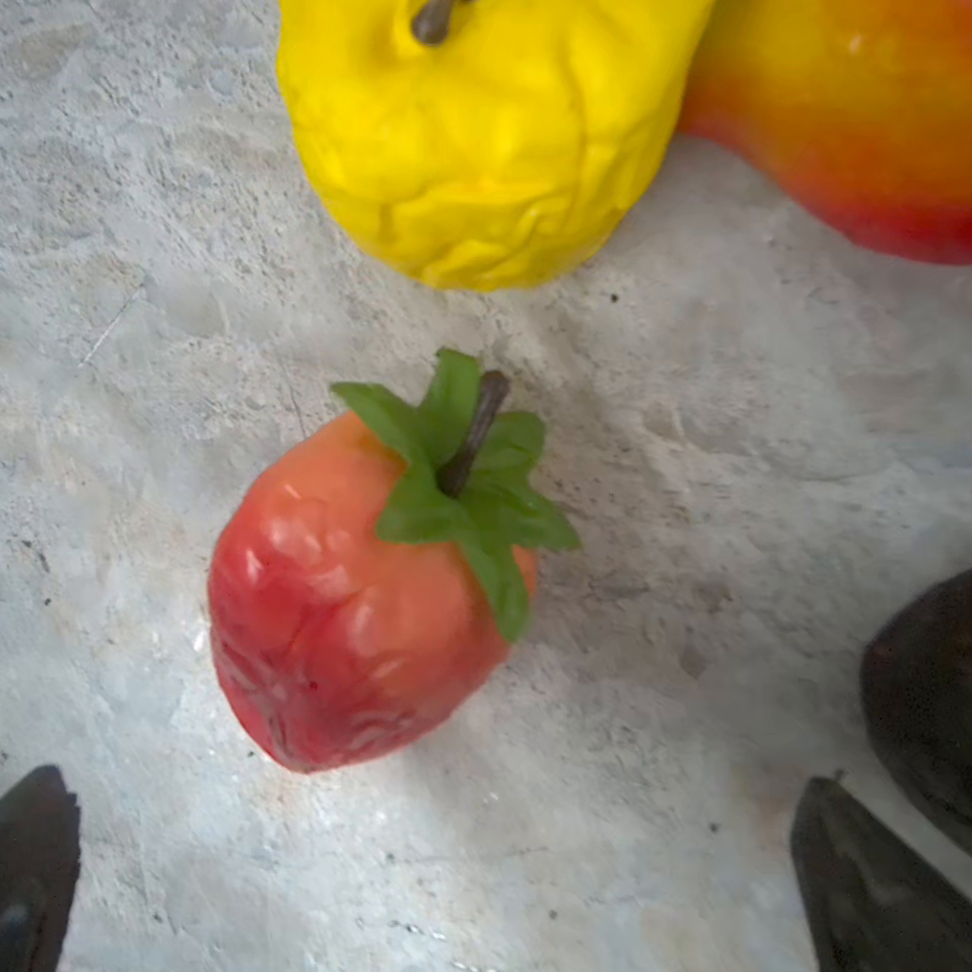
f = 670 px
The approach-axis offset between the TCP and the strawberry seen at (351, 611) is 1.9 centimeters.
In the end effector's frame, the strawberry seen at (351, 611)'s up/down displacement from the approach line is 1.5 centimeters up.
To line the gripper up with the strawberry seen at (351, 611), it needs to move 1.6 centimeters to the left.
